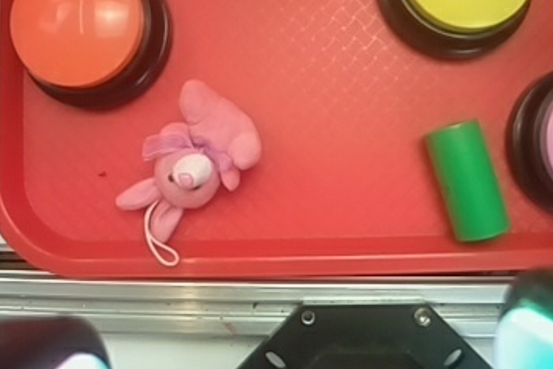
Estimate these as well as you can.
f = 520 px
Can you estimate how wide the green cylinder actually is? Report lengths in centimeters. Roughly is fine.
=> Just about 3 centimeters.
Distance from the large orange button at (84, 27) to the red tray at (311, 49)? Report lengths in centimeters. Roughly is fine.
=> Looks like 12 centimeters.
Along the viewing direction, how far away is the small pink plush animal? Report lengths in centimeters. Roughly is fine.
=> That's 26 centimeters.
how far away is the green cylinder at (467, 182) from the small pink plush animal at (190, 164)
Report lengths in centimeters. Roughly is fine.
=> 15 centimeters or so.
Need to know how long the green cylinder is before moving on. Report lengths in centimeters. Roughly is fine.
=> around 7 centimeters
